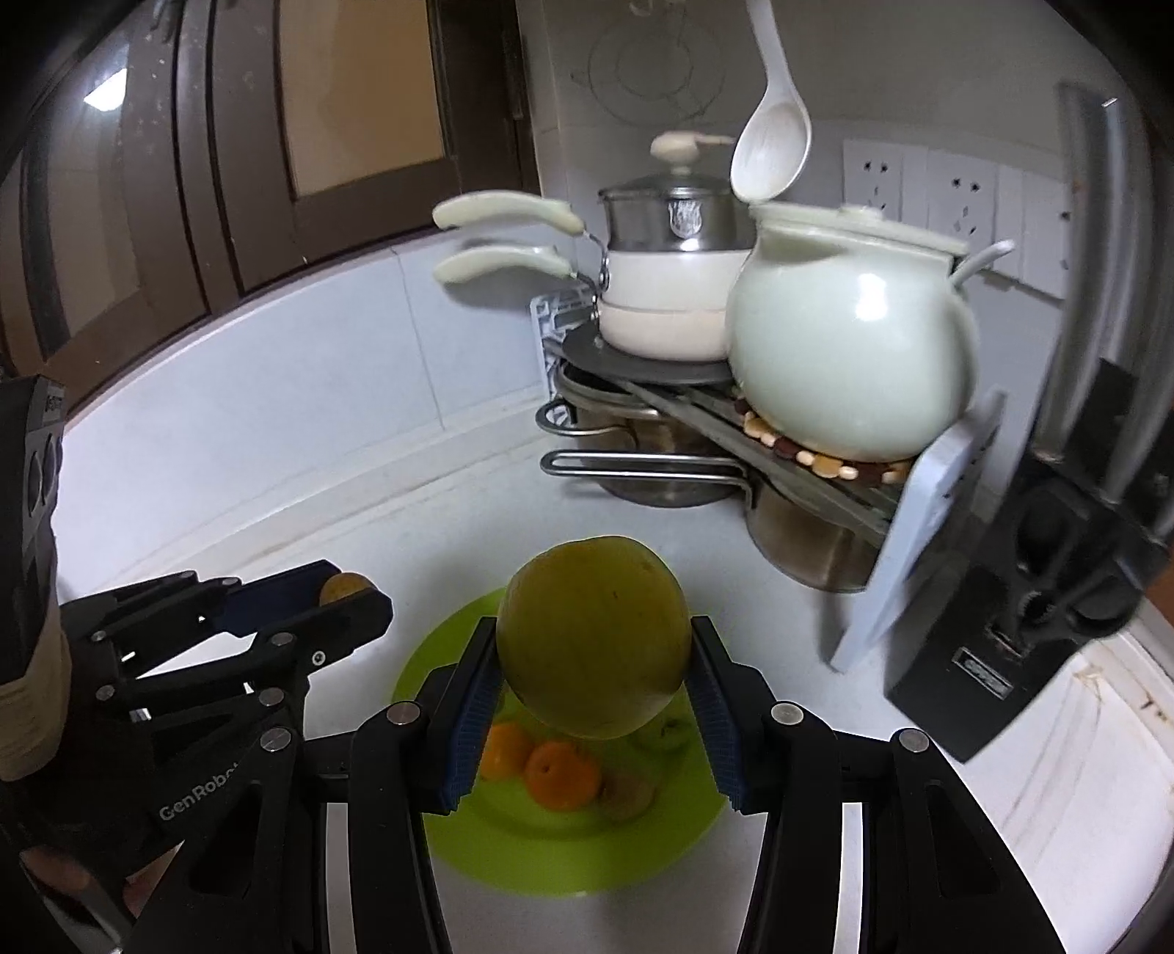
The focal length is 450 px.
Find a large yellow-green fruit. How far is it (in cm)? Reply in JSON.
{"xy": [593, 621], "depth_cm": 9.1}
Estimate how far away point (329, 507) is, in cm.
43.2
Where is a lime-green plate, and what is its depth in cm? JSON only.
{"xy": [503, 839], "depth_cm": 19.1}
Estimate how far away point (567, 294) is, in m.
0.43
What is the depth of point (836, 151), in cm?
26.2
